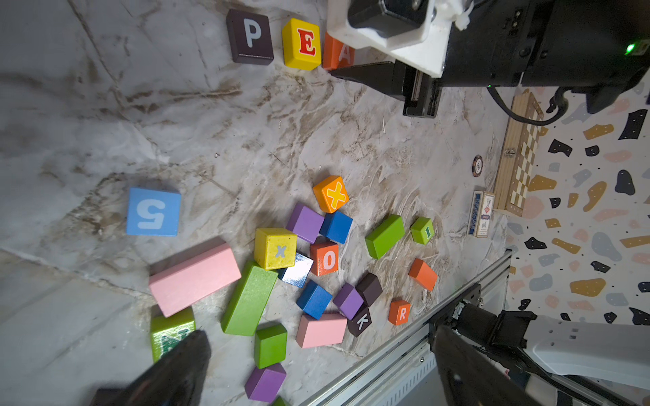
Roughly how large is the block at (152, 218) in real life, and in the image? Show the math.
Real span ≈ 3.0 cm
Edges: (151, 235), (155, 190)
Span in pixels = sqrt((155 - 151)^2 + (235 - 190)^2) = 45 px
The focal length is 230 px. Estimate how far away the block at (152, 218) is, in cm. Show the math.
Distance from the camera = focal length * real span / span in pixels = 230 * 3.0 / 45 = 15.3 cm
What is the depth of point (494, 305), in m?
0.629
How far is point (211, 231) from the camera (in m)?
0.197
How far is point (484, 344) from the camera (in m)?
0.432
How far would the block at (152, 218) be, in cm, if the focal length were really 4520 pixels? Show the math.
Distance from the camera = focal length * real span / span in pixels = 4520 * 3.0 / 45 = 301.3 cm
